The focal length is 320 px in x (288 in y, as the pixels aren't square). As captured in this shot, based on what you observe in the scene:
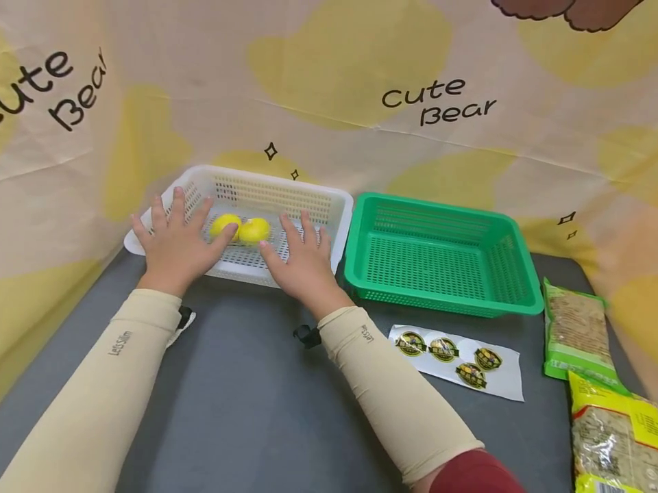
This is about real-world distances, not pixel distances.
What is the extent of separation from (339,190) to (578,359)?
1.870 feet

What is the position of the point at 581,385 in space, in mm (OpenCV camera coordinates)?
(417, 256, 500)

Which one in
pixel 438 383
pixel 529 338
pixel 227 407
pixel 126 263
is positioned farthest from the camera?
pixel 126 263

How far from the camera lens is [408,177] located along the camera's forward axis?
2.184 ft

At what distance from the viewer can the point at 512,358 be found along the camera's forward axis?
0.557m

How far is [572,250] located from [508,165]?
1.056 feet

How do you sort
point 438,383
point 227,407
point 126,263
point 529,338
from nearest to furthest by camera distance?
point 227,407, point 438,383, point 529,338, point 126,263

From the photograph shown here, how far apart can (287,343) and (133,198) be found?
16.20 inches

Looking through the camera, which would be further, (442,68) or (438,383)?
(438,383)

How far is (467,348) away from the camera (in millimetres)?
569

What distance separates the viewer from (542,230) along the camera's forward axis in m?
0.702

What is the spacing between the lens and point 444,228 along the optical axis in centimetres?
72.6

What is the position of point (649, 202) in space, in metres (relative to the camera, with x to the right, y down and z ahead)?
(0.603, -0.092, 0.559)

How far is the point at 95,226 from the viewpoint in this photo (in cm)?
56.5

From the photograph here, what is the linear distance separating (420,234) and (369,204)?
164 mm

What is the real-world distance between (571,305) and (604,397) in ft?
0.648

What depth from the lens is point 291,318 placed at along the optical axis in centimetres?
54.7

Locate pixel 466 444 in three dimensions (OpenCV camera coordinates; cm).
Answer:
(14.1, 22.6, 32.1)

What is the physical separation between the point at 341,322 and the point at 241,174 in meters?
0.444

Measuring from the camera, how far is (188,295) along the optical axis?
1.958ft

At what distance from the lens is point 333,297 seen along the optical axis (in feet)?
1.455

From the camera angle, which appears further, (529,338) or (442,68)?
(529,338)

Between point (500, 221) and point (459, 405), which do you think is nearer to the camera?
point (459, 405)
